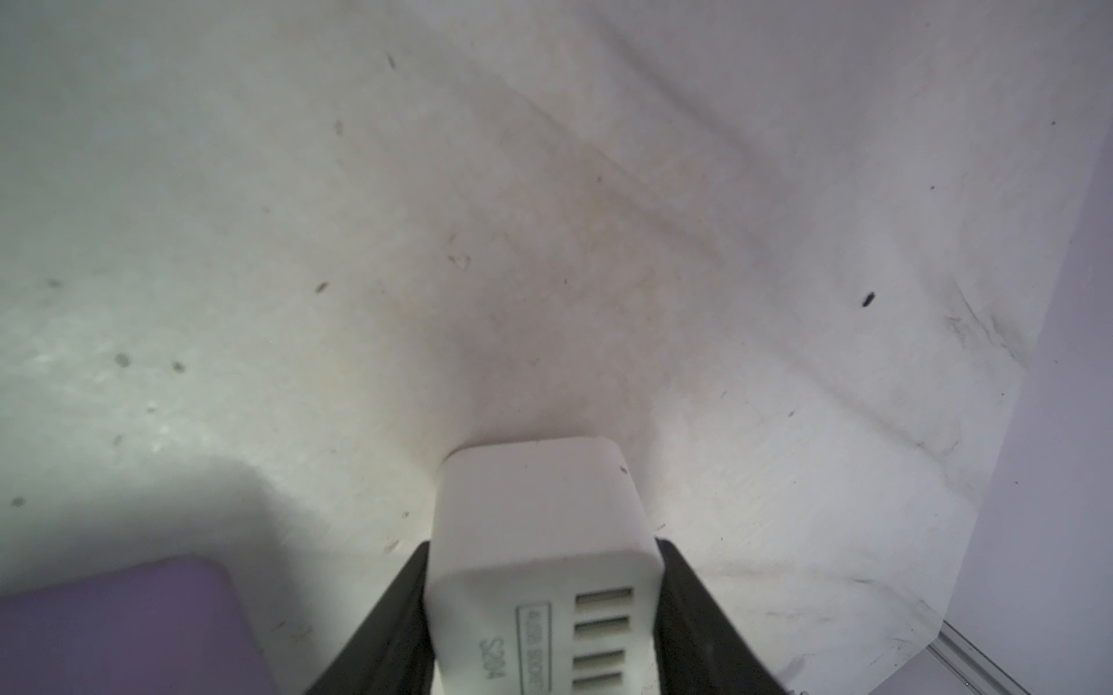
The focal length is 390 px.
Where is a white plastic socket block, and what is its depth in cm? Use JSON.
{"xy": [546, 568], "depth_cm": 7.2}
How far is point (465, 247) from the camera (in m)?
0.079
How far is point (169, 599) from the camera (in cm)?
7.8
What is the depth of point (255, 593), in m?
0.094
